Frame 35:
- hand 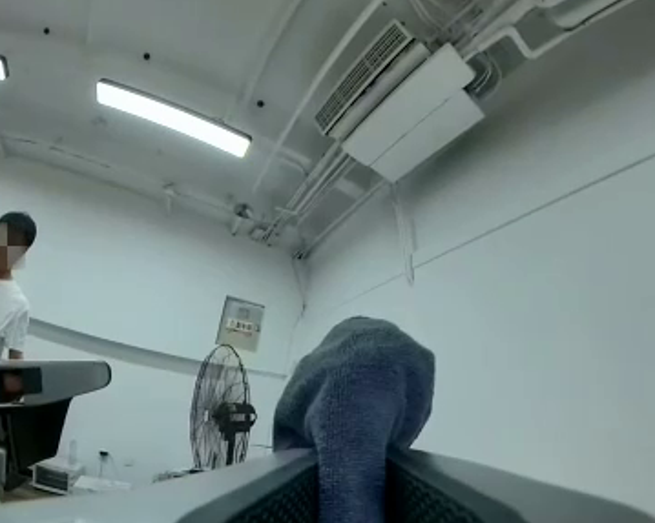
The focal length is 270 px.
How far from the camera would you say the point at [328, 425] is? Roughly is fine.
About 0.1 metres
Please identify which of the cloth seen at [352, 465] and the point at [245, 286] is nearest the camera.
The cloth seen at [352, 465]
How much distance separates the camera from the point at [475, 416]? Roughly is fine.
About 1.1 metres
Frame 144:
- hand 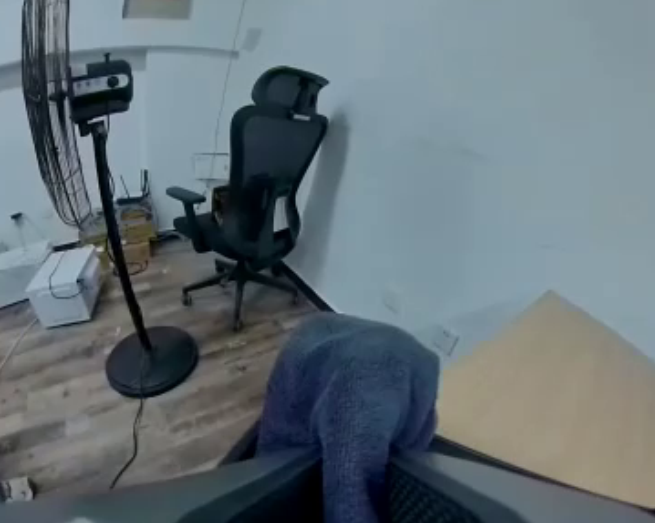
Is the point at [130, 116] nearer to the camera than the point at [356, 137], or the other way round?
The point at [356, 137]
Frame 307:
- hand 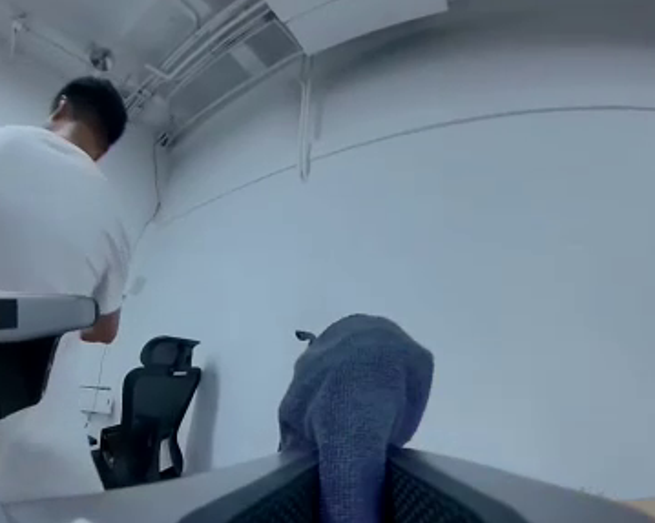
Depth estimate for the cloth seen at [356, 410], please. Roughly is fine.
About 0.1 metres
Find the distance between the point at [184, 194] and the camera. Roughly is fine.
About 2.3 metres
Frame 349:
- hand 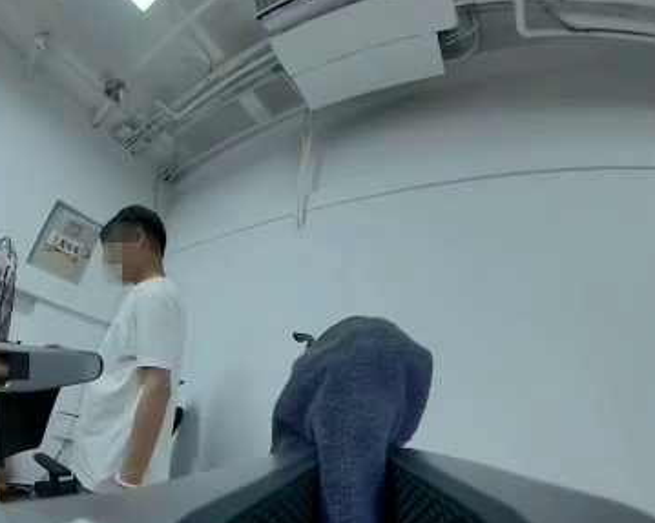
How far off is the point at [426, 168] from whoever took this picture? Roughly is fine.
About 1.3 metres
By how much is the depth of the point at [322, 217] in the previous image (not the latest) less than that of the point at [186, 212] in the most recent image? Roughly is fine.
1.1 metres
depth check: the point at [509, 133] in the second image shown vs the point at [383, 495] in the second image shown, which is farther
The point at [509, 133] in the second image shown
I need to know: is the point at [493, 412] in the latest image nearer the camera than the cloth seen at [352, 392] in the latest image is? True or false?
False
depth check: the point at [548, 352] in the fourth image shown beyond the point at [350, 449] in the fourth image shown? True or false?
True
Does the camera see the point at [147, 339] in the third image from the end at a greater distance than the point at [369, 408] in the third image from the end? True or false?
True
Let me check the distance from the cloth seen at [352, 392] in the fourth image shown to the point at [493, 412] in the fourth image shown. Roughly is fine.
About 0.9 metres
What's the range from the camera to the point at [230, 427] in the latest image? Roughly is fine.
About 1.2 metres
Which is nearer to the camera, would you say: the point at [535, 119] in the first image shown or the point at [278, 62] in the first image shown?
The point at [535, 119] in the first image shown
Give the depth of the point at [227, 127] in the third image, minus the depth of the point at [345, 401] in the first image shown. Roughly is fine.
2.2 metres
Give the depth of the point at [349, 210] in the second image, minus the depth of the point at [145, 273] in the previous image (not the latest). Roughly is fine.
-1.0 metres
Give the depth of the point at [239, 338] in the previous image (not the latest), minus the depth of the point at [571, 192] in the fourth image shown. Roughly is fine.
0.5 metres
